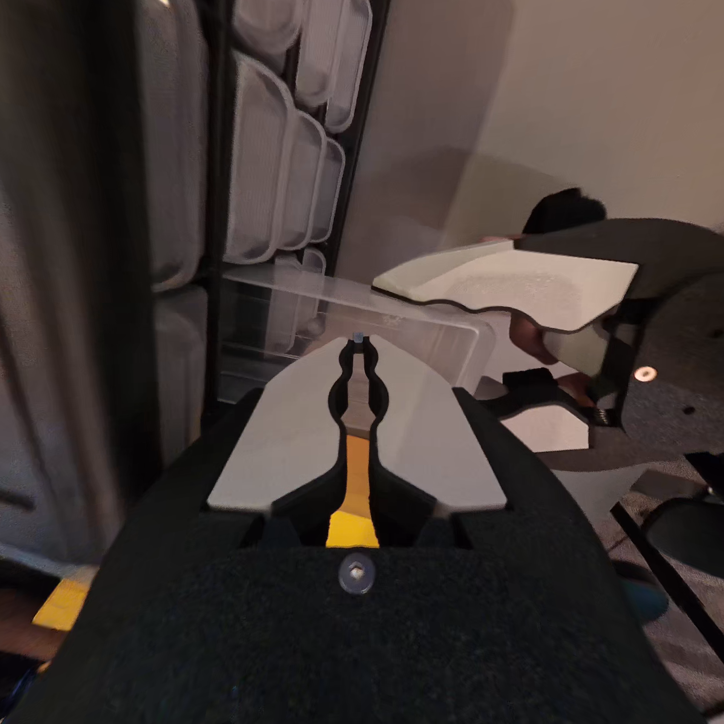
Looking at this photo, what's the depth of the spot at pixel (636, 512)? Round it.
Roughly 48 in.
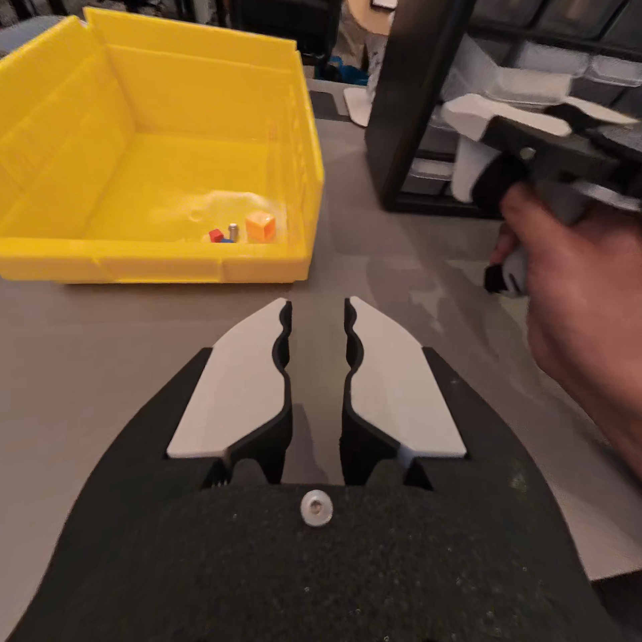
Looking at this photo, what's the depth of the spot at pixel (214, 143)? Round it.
Roughly 14 in.
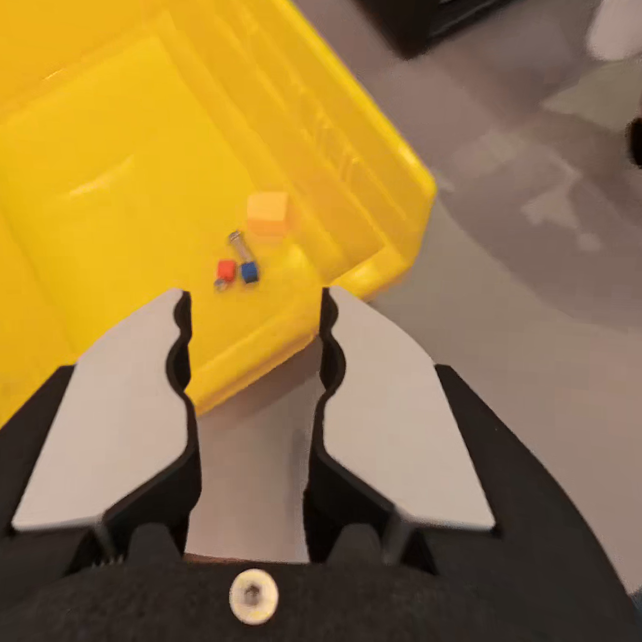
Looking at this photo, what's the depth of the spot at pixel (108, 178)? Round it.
Roughly 10 in.
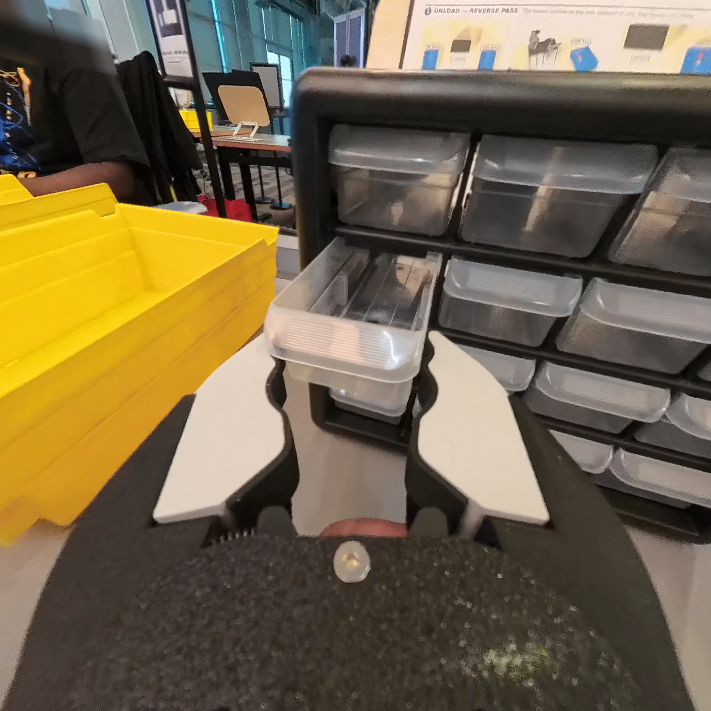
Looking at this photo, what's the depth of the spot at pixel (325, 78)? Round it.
Roughly 4 in.
